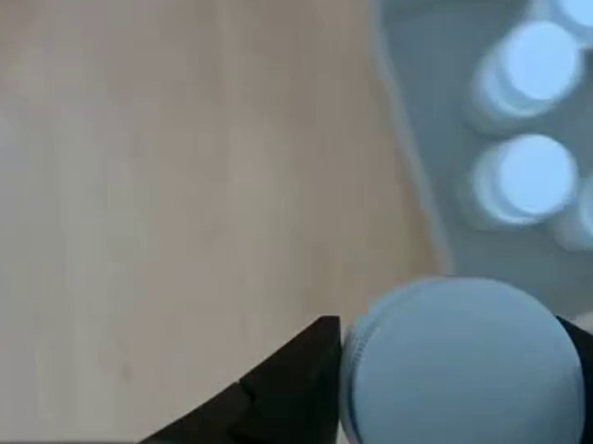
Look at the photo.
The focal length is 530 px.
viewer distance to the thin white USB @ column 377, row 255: no thin white USB in this image
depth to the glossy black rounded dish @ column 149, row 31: glossy black rounded dish not found
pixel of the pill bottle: column 461, row 396
